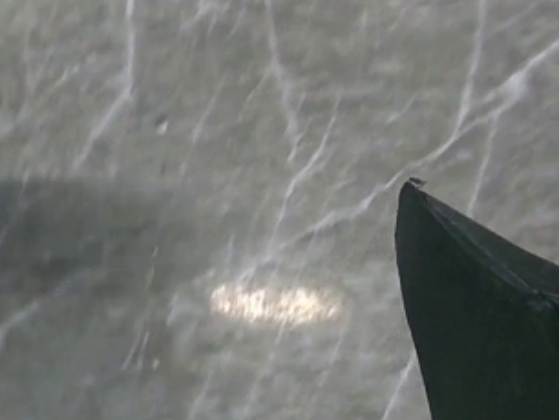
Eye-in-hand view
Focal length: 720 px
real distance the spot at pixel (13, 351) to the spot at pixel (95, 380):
66 millimeters
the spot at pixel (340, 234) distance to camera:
453 millimeters
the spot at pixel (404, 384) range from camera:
426 millimeters
